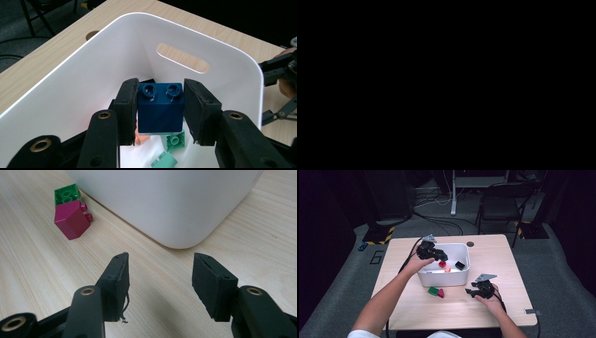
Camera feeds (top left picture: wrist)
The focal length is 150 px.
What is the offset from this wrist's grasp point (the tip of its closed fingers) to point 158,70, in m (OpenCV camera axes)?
(0.007, -0.032, 0.159)

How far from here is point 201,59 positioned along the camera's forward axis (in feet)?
0.687

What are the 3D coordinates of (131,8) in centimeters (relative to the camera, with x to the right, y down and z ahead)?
(-5.2, -22.9, 45.9)

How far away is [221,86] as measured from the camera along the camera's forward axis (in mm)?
219

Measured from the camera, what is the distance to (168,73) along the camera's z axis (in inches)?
10.45

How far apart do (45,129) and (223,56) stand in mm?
221

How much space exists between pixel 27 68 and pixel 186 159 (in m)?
0.359

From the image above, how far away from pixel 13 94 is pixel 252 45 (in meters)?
0.563

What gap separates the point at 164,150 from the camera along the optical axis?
0.807 feet

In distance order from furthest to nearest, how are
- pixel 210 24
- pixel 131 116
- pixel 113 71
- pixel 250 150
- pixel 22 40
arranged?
pixel 22 40
pixel 210 24
pixel 113 71
pixel 131 116
pixel 250 150

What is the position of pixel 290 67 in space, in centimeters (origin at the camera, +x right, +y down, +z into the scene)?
(20.3, -2.5, 21.5)

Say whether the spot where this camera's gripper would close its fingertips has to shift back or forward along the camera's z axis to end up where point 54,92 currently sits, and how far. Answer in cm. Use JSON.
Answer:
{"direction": "forward", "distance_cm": 3.9}

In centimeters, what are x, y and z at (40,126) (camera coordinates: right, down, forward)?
(-11.0, 4.3, 15.3)

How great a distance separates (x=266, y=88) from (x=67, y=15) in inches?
64.65

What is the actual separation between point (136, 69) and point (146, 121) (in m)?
0.193

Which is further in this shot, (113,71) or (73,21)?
(73,21)

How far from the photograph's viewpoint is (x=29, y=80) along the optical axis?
30.3 cm

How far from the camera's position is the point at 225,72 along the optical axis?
202mm

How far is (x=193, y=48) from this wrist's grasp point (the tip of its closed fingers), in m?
0.117

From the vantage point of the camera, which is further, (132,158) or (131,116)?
(132,158)

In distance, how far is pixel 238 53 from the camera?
0.175 metres

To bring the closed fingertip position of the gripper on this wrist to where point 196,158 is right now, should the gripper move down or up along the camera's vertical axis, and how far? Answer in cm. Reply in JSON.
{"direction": "down", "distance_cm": 10.0}

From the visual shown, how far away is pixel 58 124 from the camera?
0.176 metres

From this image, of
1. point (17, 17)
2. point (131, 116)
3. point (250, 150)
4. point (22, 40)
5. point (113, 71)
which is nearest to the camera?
point (250, 150)

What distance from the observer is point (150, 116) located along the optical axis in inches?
3.53

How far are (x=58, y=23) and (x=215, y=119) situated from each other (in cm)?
162.8
